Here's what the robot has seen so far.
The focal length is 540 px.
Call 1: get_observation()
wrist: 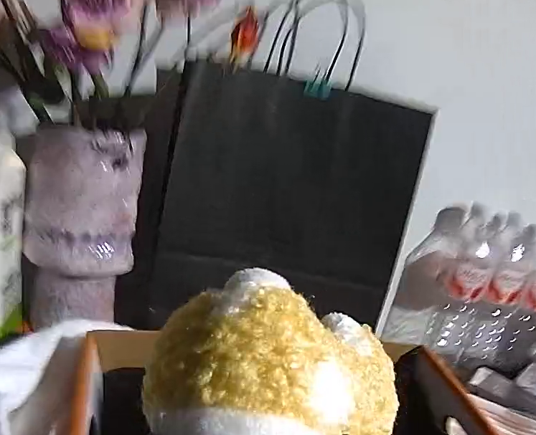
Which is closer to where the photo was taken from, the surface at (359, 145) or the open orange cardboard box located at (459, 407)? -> the open orange cardboard box located at (459, 407)
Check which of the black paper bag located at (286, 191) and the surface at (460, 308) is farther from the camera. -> the surface at (460, 308)
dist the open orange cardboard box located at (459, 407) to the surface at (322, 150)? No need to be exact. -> approx. 28 cm
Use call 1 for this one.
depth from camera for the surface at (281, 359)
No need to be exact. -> approx. 13 cm
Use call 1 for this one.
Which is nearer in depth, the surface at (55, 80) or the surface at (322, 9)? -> the surface at (55, 80)
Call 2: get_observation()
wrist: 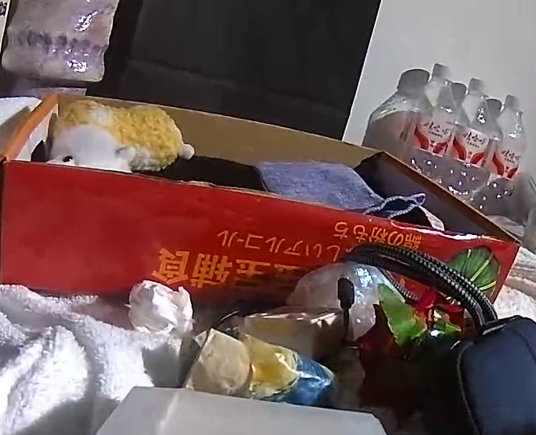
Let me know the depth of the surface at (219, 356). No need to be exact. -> approx. 19 cm
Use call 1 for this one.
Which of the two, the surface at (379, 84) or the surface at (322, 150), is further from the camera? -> the surface at (379, 84)
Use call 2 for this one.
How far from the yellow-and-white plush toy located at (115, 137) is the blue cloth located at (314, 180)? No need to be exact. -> approx. 18 cm
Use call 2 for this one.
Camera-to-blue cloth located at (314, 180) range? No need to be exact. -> approx. 48 cm
